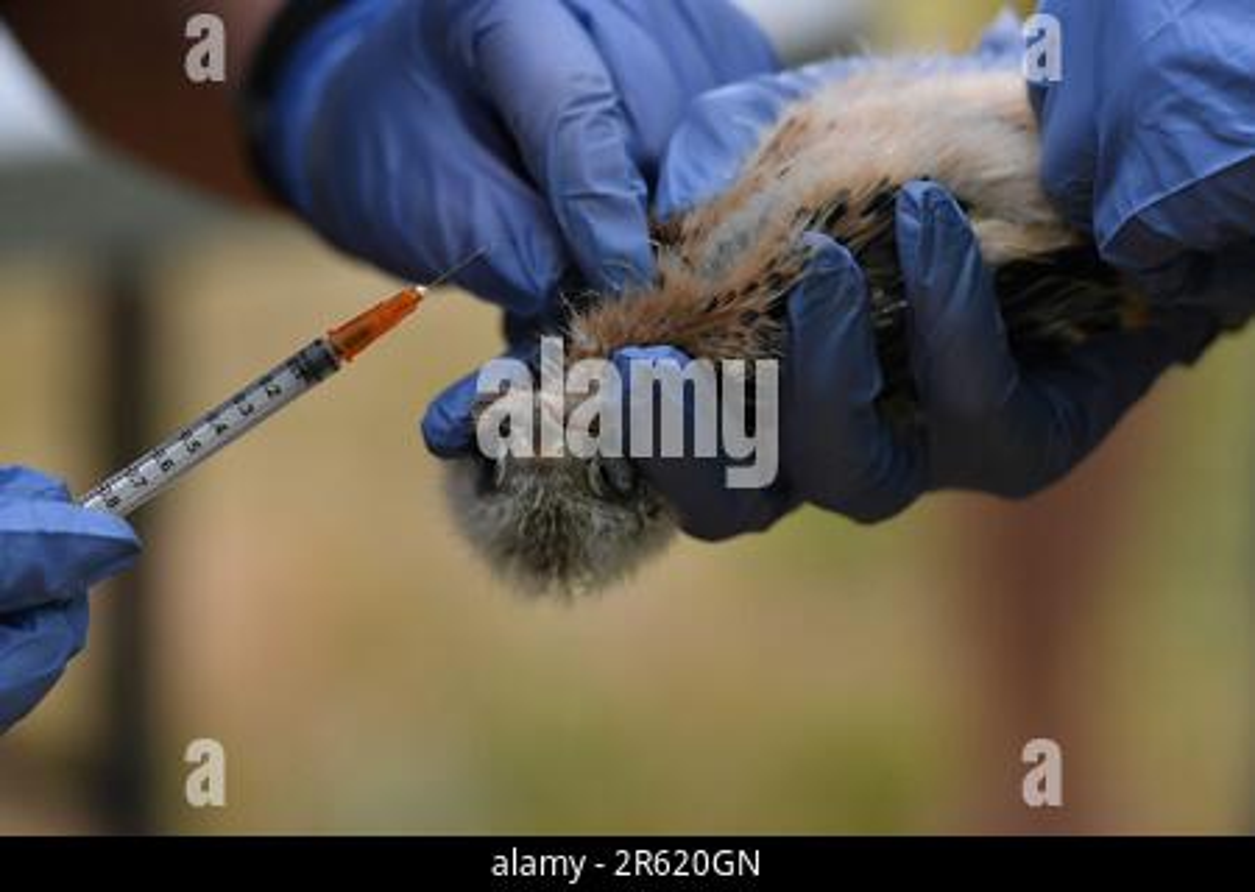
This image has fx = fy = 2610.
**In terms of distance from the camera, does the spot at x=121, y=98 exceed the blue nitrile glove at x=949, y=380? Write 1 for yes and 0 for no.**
1

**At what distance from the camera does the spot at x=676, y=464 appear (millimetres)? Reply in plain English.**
In camera coordinates, the spot at x=676, y=464 has a depth of 401 mm.

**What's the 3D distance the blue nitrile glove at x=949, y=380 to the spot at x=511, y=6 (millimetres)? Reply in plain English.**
Measured point to point, the blue nitrile glove at x=949, y=380 and the spot at x=511, y=6 are 99 mm apart.

